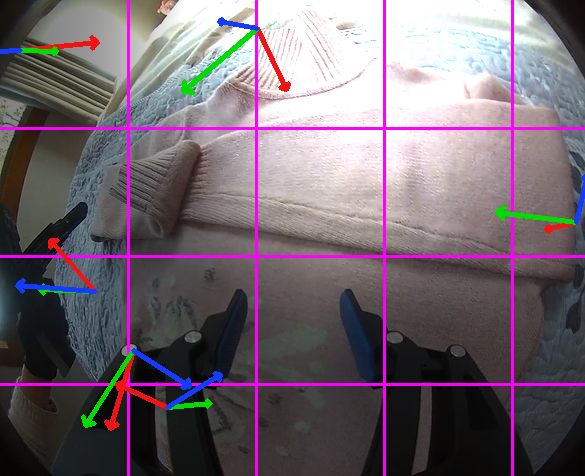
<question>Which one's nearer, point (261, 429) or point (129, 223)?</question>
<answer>point (261, 429)</answer>
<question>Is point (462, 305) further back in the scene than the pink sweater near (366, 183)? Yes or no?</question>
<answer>no</answer>
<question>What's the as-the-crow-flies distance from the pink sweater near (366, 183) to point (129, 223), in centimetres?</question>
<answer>about 27.9 centimetres</answer>
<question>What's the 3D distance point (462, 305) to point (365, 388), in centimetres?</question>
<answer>about 9.2 centimetres</answer>
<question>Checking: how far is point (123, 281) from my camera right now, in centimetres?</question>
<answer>about 23.8 centimetres</answer>
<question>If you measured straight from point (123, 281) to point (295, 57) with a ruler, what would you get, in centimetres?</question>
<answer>about 36.8 centimetres</answer>
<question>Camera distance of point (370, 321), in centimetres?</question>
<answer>about 8.8 centimetres</answer>
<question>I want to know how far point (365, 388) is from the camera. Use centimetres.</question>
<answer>about 13.3 centimetres</answer>
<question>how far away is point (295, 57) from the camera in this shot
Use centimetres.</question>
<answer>about 21.1 centimetres</answer>
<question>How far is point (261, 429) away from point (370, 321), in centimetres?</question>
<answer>about 16.4 centimetres</answer>
